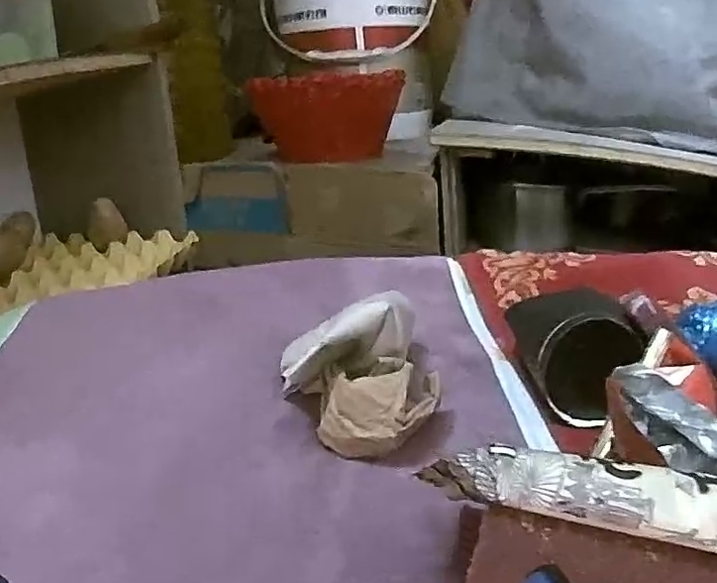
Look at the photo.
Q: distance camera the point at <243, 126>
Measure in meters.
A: 1.087 meters
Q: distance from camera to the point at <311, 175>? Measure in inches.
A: 31.0 inches
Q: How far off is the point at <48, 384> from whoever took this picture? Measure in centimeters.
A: 34.5 centimeters
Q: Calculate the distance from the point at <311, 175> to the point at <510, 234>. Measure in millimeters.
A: 347 millimeters
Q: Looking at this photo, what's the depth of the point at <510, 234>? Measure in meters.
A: 0.953 meters
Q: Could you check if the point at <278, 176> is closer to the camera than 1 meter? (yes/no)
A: yes
